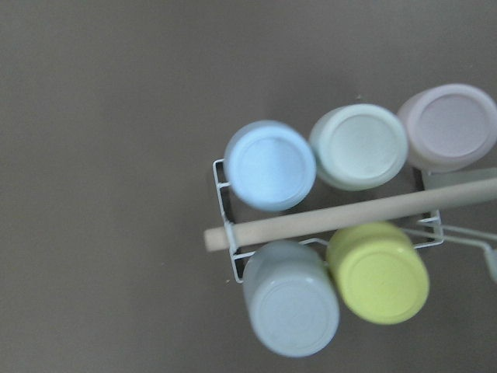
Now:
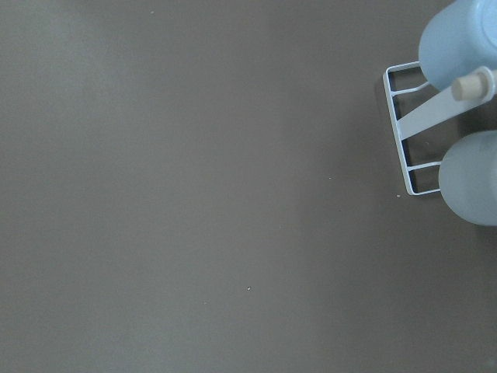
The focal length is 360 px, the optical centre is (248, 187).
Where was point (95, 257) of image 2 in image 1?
out of view
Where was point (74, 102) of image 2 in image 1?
out of view
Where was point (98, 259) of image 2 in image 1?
out of view
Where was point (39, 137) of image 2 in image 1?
out of view
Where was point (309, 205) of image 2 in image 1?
[141, 292]
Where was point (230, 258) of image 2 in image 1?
[56, 349]
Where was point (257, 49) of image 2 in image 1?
[90, 131]
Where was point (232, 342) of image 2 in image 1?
out of view
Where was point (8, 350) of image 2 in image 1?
out of view
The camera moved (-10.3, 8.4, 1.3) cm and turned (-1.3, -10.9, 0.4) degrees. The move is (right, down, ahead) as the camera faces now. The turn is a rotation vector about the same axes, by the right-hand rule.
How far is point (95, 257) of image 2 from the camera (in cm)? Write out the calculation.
Same point in image 1: out of view, so can't triangulate
Depth by eye ≈ 41.5 cm
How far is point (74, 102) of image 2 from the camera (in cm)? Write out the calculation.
Same point in image 1: out of view, so can't triangulate
Depth by eye ≈ 42.1 cm
